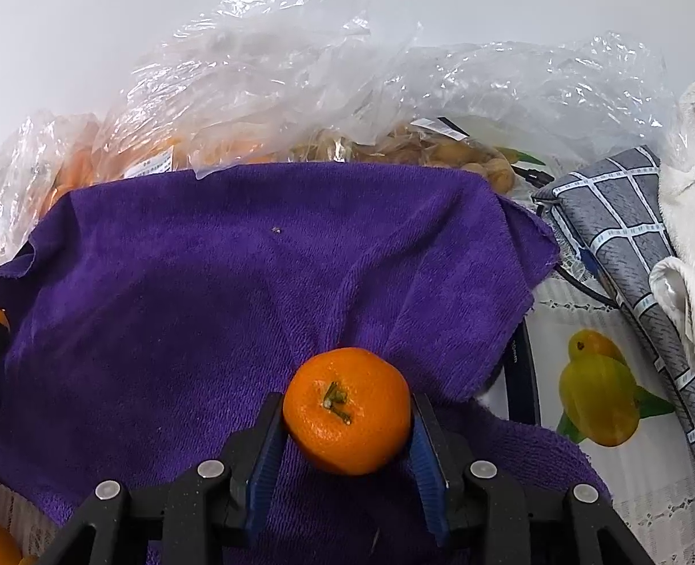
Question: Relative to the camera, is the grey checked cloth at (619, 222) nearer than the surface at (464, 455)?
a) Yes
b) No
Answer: b

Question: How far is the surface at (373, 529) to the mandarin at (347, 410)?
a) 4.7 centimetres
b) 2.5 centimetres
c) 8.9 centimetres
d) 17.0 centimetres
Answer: a

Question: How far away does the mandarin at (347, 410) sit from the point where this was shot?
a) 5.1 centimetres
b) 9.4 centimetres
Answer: b

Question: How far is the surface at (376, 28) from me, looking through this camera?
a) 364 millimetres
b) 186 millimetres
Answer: b

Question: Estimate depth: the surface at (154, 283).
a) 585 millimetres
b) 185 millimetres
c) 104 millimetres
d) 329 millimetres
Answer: b

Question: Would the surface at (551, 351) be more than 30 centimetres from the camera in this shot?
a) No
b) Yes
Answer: a

